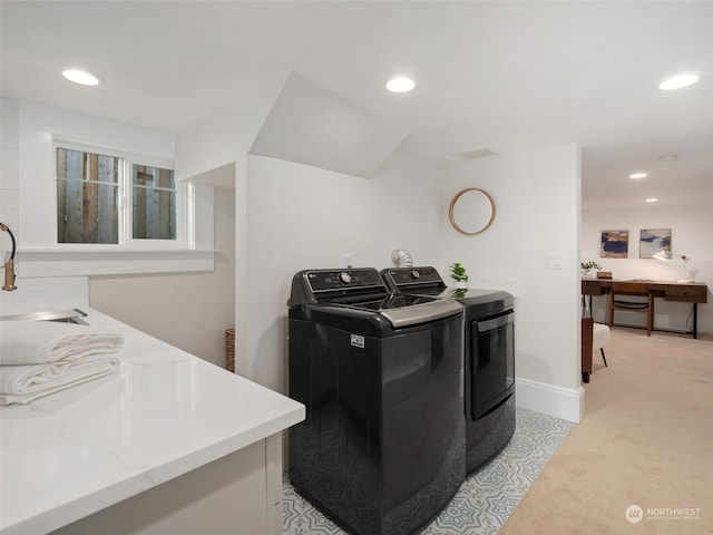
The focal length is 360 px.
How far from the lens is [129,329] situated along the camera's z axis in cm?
165

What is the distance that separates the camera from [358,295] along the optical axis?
2.07 m

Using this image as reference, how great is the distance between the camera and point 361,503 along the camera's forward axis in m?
1.51

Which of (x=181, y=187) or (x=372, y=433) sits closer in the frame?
(x=372, y=433)

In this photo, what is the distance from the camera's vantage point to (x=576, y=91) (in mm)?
1815

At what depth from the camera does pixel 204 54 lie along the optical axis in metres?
1.51

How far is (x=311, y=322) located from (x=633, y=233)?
6.48 meters

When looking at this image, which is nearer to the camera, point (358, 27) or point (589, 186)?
point (358, 27)

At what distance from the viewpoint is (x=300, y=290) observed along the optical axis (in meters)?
1.88

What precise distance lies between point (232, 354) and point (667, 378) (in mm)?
4069

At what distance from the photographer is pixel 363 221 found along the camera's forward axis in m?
2.57

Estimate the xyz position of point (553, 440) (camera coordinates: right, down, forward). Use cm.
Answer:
(127, 112, 234)

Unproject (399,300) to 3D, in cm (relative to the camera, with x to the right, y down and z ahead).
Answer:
(24, 18, 200)

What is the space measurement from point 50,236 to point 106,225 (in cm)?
33

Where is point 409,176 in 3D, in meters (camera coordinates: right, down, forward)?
(0.44, -0.75, 3.00)

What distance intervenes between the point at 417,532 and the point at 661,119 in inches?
103

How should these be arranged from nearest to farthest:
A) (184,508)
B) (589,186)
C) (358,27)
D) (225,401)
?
(184,508) → (225,401) → (358,27) → (589,186)

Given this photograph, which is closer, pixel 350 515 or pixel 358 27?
pixel 358 27

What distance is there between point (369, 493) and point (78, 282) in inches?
79.4

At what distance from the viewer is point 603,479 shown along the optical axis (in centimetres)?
193

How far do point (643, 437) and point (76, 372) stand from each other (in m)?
3.09

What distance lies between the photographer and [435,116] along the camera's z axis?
7.07 feet

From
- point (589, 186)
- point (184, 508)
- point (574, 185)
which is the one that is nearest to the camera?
point (184, 508)
